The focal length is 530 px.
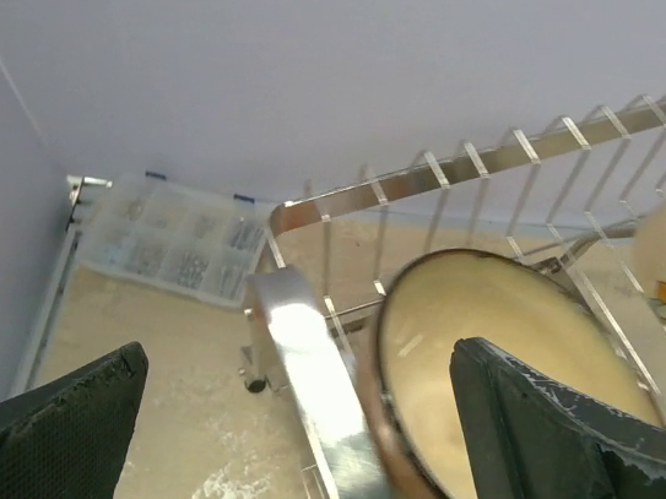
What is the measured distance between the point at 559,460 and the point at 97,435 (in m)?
0.095

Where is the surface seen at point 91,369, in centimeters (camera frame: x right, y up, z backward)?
(-5.4, -2.7, -11.7)

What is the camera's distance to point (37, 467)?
3.60 inches

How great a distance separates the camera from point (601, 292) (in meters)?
0.688

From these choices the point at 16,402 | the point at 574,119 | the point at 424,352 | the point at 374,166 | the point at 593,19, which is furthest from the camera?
the point at 374,166

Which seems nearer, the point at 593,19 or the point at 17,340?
the point at 593,19

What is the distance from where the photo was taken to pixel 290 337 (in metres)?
0.189

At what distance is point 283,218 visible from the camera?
27.1 centimetres

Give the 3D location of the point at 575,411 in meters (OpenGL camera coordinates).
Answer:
(0.043, -0.029, -0.092)

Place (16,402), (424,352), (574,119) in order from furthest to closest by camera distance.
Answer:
(574,119)
(424,352)
(16,402)

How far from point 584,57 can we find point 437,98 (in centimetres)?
14.5

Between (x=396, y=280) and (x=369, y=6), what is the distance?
1.185 feet

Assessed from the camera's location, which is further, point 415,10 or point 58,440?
point 415,10

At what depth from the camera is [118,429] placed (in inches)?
5.00

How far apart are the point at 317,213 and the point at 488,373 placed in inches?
6.53

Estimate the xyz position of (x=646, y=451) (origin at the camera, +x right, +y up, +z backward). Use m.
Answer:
(0.043, -0.028, -0.071)

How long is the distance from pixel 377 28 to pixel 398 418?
42.3 cm

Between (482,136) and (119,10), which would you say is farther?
(482,136)

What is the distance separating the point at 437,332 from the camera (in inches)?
8.70

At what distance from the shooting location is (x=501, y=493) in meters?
0.118

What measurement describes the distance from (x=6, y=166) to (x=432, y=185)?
49.9 cm

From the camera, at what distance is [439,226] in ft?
2.364

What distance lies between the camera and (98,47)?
1.742 ft
